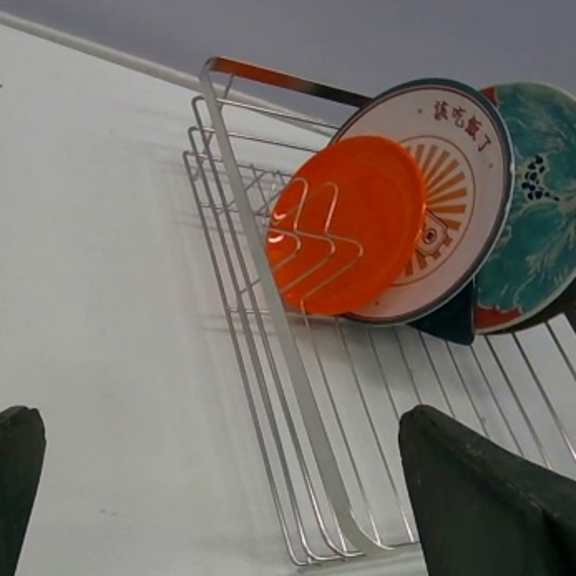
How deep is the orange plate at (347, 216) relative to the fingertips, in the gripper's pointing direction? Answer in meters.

0.327 m

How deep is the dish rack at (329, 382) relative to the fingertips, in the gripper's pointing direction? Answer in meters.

0.230 m

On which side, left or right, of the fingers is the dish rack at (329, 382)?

right

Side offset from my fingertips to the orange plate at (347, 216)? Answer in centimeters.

right by 8.8 cm

